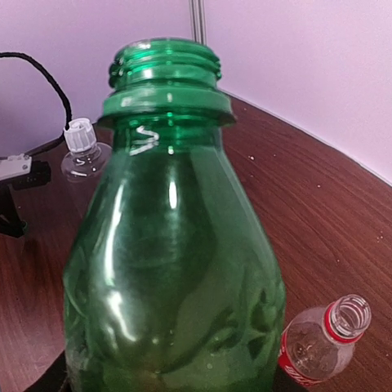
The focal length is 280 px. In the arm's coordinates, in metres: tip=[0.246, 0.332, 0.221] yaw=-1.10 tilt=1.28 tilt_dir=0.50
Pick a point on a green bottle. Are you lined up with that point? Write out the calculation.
Green bottle: at (172, 245)
Going straight down, the gripper lands at: (164, 342)
Gap right in the picture ≈ 0.009 m
Gap up in the picture ≈ 0.001 m
Picture right, in the arm's axes = (cos(yaw), sin(yaw)) = (cos(-1.10), sin(-1.10)) = (0.454, -0.891)
Picture up, in the arm's axes = (-sin(yaw), cos(yaw)) = (0.891, 0.454)
Move = gap right × picture right + gap up × picture up = 0.009 × (0.454, -0.891) + 0.001 × (0.891, 0.454) = (0.005, -0.008) m
Target = tip + move = (0.246, 0.332) + (0.005, -0.008) = (0.251, 0.324) m
Length of the move = √(0.005² + (-0.008)²) = 0.009 m
Lined up (within 0.02 m)? 0.009 < 0.02, so yes
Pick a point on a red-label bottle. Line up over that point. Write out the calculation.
Red-label bottle: at (319, 347)
Going straight down, the gripper lands at: (164, 342)
Gap right in the picture ≈ 0.095 m
Gap up in the picture ≈ 0.009 m
Picture right, in the arm's axes = (cos(yaw), sin(yaw)) = (cos(-1.10), sin(-1.10)) = (0.454, -0.891)
Picture up, in the arm's axes = (-sin(yaw), cos(yaw)) = (0.891, 0.454)
Move = gap right × picture right + gap up × picture up = 0.095 × (0.454, -0.891) + 0.009 × (0.891, 0.454) = (0.051, -0.081) m
Target = tip + move = (0.246, 0.332) + (0.051, -0.081) = (0.297, 0.251) m
Length of the move = √(0.051² + (-0.081)²) = 0.096 m
Lined up already (within 0.02 m)? 0.096 ≥ 0.02, so no
